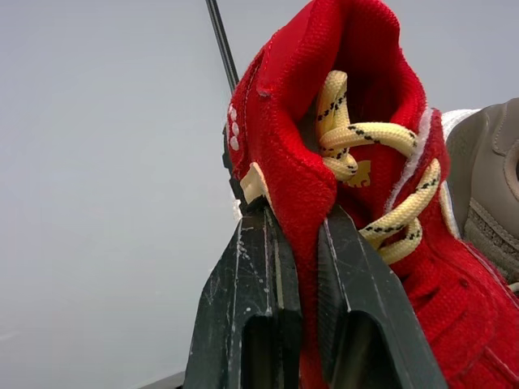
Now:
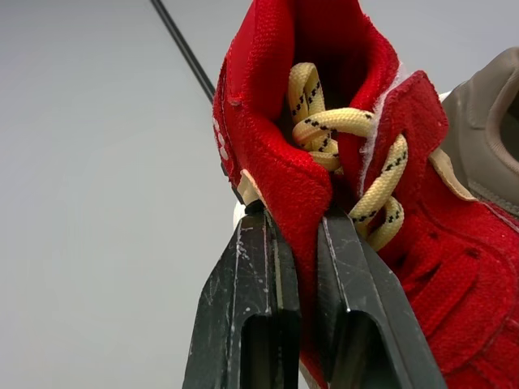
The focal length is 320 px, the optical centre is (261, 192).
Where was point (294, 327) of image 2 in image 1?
on the gripper
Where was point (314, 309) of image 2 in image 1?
on the gripper
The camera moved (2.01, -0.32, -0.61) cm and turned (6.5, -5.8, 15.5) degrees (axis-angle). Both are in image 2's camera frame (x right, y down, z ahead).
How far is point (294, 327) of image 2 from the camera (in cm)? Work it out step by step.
In image 1: it moves with the camera, so can't triangulate
Estimated depth ≈ 6.2 cm
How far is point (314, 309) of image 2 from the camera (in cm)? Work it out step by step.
In image 1: it moves with the camera, so can't triangulate
Estimated depth ≈ 7.5 cm
